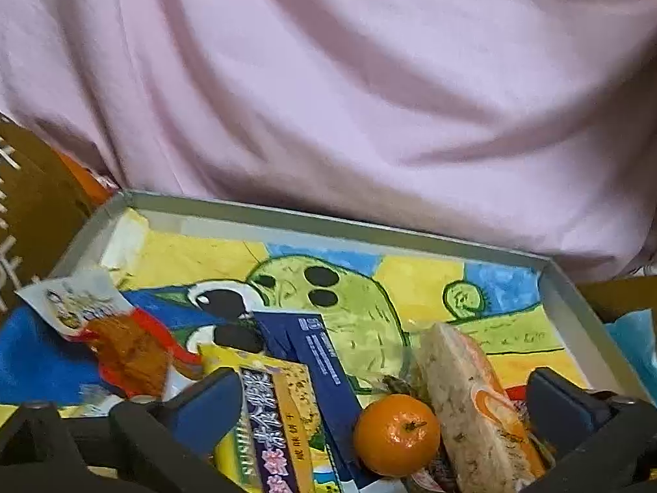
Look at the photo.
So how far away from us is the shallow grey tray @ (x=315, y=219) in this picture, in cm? 36.1 cm
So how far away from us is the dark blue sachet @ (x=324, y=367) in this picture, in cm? 26.1 cm
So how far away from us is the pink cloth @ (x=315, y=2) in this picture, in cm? 34.8 cm
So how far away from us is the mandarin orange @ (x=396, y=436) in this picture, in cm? 19.5 cm
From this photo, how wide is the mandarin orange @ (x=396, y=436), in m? 0.038 m
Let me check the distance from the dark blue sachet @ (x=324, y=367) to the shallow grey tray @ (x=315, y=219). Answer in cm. 13.5 cm
